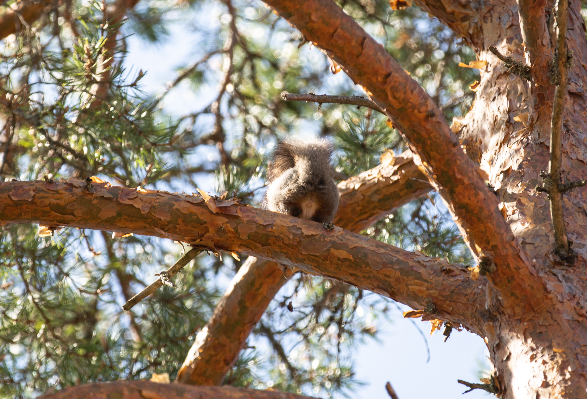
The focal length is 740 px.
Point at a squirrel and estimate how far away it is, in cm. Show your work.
Location: (302, 180)
Edges: (291, 138), (327, 229)
Size in pixels = sqrt((327 - 291)^2 + (229 - 138)^2) = 98 px
True size: about 17.5 cm
Depth = focal length * true size / size in pixels = 740 * 17.5 / 98 = 132.1 cm
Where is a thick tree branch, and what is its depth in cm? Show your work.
Location: (271, 277)
Edges: (176, 379), (412, 159)
Size in pixels = sqrt((412 - 176)^2 + (379 - 159)^2) = 323 px
True size: about 60.4 cm
Depth = focal length * true size / size in pixels = 740 * 60.4 / 323 = 138.4 cm
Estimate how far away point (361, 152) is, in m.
1.566
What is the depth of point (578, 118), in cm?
111.2
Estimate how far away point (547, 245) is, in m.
0.995
